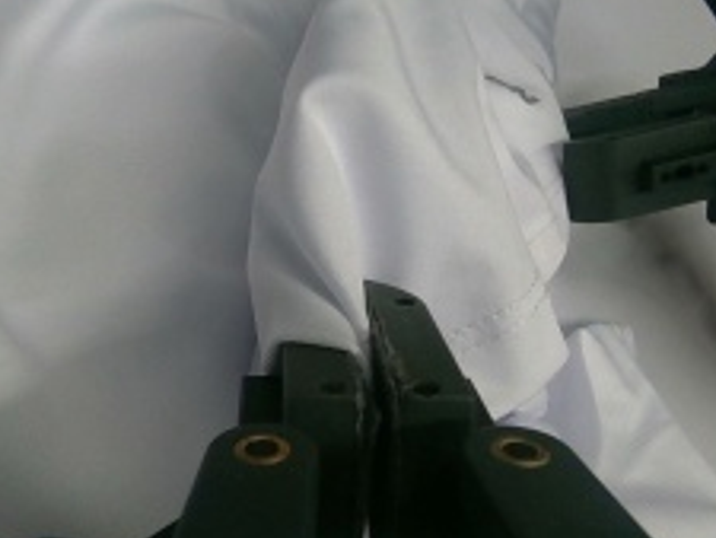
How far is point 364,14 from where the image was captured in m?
0.144

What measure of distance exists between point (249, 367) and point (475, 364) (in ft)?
0.141

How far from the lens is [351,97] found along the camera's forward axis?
0.393ft

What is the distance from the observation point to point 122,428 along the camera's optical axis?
0.108 m

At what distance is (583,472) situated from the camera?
70mm

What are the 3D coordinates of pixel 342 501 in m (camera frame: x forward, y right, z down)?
(0.080, -0.002, 0.027)

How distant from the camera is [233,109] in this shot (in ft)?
0.515

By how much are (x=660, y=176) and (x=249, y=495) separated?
0.161 metres

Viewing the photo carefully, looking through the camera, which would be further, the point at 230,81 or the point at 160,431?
the point at 230,81

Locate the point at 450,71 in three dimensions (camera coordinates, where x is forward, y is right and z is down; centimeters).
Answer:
(15.7, 2.0, -4.4)

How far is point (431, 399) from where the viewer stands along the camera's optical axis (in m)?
0.078

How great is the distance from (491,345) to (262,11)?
0.348 ft

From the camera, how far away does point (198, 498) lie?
6.2 cm

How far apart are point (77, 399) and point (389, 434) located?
5.4 centimetres

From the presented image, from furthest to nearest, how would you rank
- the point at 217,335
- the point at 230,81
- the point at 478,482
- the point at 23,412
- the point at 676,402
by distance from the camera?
the point at 676,402
the point at 230,81
the point at 217,335
the point at 23,412
the point at 478,482

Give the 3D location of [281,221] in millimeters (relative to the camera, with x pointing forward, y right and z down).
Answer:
(104, -12, -7)

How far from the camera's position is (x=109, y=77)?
5.39 inches

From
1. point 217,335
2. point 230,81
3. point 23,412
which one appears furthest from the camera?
point 230,81

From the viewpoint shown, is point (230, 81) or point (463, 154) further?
point (230, 81)

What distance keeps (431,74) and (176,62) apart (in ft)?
0.183

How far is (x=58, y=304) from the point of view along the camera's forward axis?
109mm
